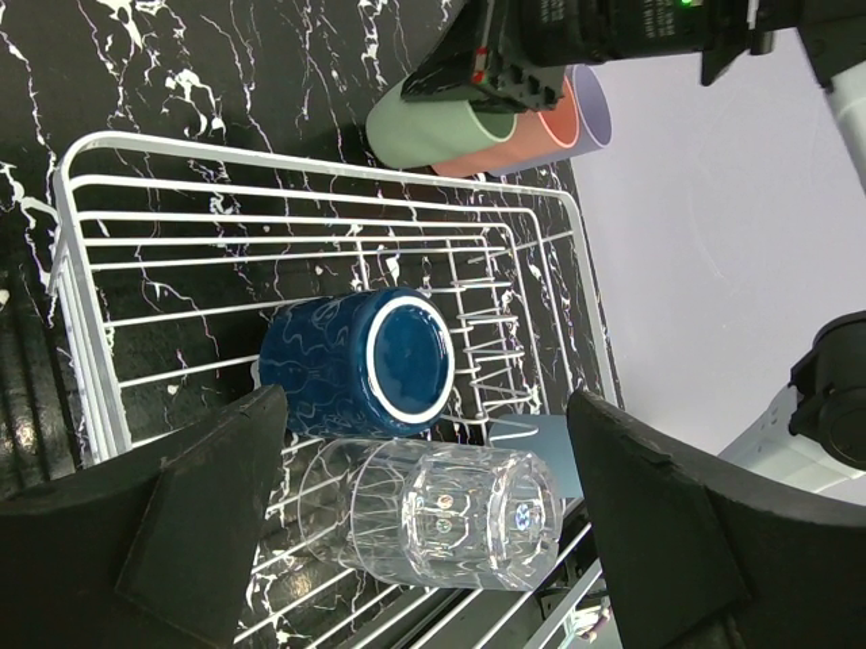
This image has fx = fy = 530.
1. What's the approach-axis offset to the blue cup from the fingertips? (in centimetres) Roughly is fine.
7 centimetres
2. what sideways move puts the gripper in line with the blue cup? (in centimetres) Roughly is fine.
left: 4 centimetres
